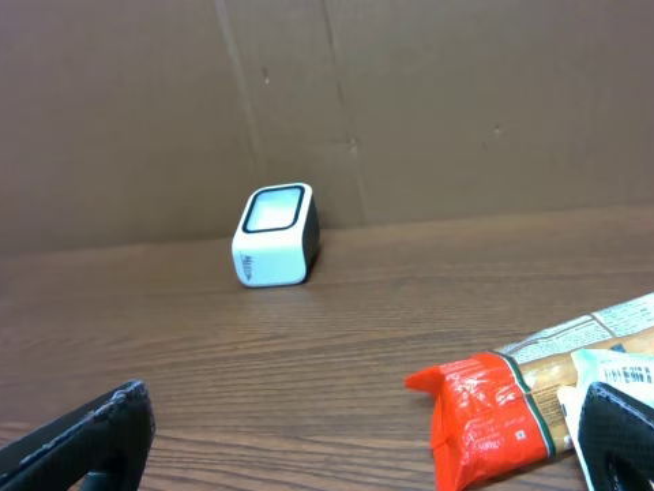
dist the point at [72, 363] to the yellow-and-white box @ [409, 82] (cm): can't see any yellow-and-white box
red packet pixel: [530, 401]
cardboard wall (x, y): [478, 94]
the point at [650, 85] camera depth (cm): 47.0
